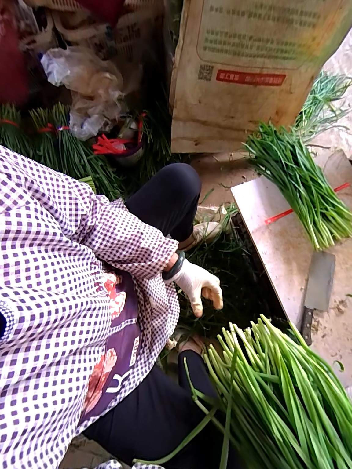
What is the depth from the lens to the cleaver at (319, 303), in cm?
53.5
